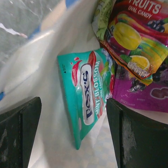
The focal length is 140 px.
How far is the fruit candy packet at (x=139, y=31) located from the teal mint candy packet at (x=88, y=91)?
The distance of the fruit candy packet at (x=139, y=31) from the teal mint candy packet at (x=88, y=91) is about 0.109 metres.
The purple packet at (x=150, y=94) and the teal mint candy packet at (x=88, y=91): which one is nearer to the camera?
Measured from the camera, the closer of the purple packet at (x=150, y=94) and the teal mint candy packet at (x=88, y=91) is the teal mint candy packet.
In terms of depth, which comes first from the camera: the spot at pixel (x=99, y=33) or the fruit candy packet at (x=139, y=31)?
Looking at the spot at pixel (x=99, y=33) and the fruit candy packet at (x=139, y=31), what sits nearer the lens is the fruit candy packet at (x=139, y=31).
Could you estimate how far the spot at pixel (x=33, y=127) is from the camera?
The camera sees the spot at pixel (x=33, y=127) at a depth of 0.124 metres.
